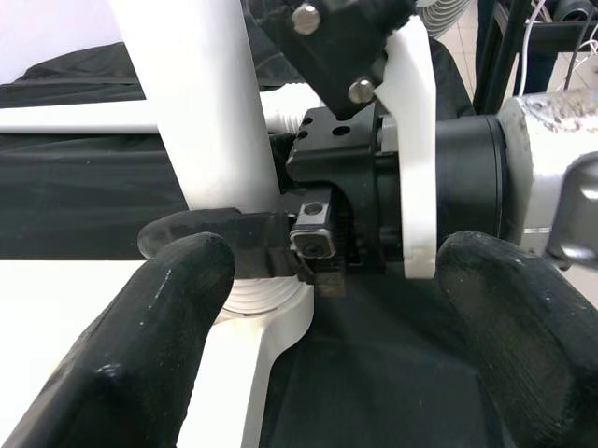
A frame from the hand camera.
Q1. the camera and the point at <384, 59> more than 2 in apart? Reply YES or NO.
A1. YES

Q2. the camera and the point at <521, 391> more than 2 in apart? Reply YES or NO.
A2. YES

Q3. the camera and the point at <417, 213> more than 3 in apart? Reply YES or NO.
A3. YES

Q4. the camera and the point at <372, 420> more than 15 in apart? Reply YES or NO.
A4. NO

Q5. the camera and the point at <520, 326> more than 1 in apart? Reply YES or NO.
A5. YES

